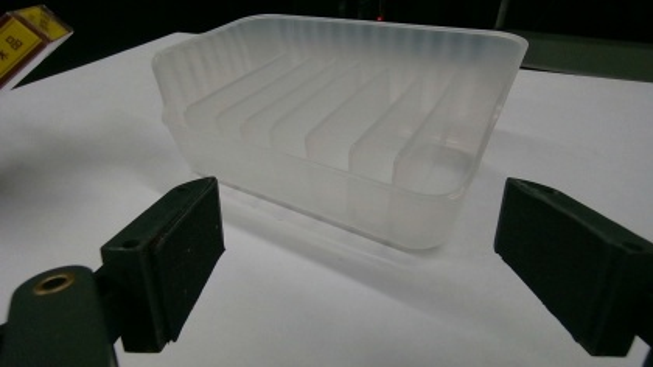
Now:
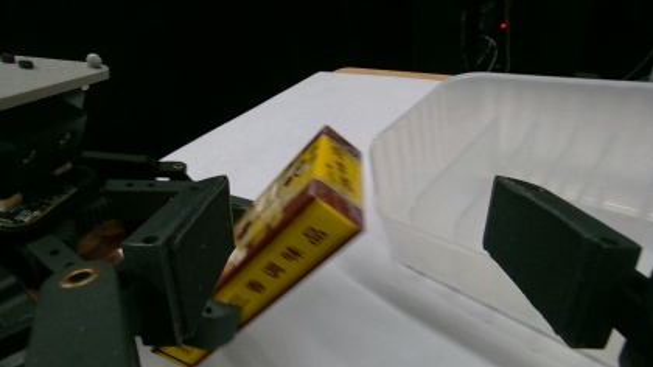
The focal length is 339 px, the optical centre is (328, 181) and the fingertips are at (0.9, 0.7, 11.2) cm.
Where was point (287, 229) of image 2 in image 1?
out of view
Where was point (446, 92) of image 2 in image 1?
[243, 30]
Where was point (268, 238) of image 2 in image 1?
out of view
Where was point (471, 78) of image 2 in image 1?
[264, 19]
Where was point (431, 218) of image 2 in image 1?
[203, 116]
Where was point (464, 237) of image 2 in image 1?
[226, 126]
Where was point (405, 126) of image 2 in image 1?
[194, 49]
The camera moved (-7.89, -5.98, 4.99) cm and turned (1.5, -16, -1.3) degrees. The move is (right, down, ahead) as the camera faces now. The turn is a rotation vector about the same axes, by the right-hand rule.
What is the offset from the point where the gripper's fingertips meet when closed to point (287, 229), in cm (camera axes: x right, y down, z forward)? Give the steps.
In image 1: out of view, so can't triangulate
Depth by eye ~ 11.3 cm
Right of the camera = (x - centre x) * depth / focal length = (287 - 328) * 11.3 / 339 = -1.4 cm
Down from the camera = (y - centre y) * depth / focal length = (229 - 181) * 11.3 / 339 = 1.6 cm
Offset = (right, down, depth) - fingertips = (-1.4, 1.6, 11.3) - (0.9, 0.7, 11.2) = (-2.3, 0.9, 0.1) cm
Between the fingers? maybe
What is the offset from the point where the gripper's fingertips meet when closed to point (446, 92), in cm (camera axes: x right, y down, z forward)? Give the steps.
In image 1: (243, 30)
Lens distortion: small
With the camera's turn undone = (243, 30) rotated by (-1.5, 16, 1.3) degrees = (343, 44)
Disparity in x = 343 - 446 = -103 px
Pixels from centre = 343 - 328 = 15 px
Depth = (focal length * move right - pixels from centre * move ahead) / disparity = (339 * (-7.89) - 15 * 4.99) / (-103) = (-2674.71 - 74.85) / (-103) = -2749.56 / (-103) = 26.7 cm
Right of the camera = (x - centre x) * depth / focal length = (446 - 328) * 26.7 / 339 = 9.3 cm
Down from the camera = (y - centre y) * depth / focal length = (92 - 181) * 26.7 / 339 = -7.0 cm
Offset = (right, down, depth) - fingertips = (9.3, -7.0, 26.7) - (0.9, 0.7, 11.2) = (8.4, -7.7, 15.5) cm
Between the fingers? no
